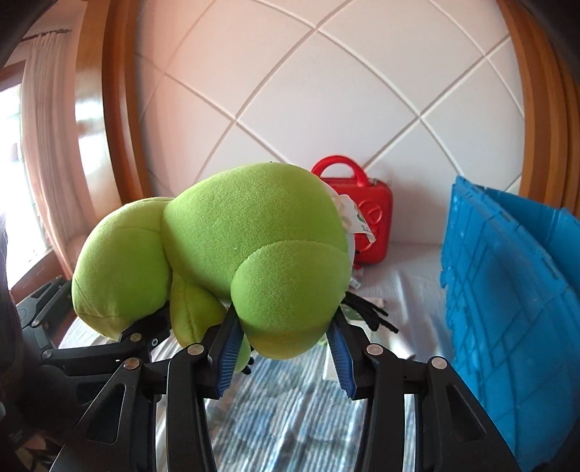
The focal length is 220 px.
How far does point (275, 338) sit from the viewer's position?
98 mm

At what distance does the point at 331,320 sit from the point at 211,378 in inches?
2.46

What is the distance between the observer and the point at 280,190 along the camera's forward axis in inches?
4.05

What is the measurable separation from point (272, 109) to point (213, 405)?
0.78 metres

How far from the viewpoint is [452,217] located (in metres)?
0.36

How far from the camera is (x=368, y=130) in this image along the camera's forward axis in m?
0.57

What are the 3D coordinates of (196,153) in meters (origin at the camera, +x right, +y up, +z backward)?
(-0.334, 0.355, -0.740)

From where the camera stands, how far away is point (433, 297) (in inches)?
18.59

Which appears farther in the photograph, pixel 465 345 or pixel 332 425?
pixel 332 425

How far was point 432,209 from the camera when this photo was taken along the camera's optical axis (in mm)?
628

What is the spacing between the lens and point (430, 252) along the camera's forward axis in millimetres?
642

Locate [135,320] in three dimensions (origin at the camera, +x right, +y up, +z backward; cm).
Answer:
(-9.0, -4.4, -10.7)

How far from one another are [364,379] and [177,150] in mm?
929

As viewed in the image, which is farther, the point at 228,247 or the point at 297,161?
the point at 297,161

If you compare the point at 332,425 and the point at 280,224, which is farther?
the point at 332,425

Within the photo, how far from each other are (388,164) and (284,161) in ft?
1.09

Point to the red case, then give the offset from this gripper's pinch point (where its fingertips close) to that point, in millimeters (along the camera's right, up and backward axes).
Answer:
(373, 218), offset (222, 110, -402)

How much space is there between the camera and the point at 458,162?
0.52 m

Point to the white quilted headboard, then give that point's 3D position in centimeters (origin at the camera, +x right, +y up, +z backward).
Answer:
[326, 91], at (12.3, 46.5, -53.9)

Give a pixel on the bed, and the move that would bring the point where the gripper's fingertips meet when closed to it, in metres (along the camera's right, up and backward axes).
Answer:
(290, 410), offset (0.007, -0.233, -0.169)
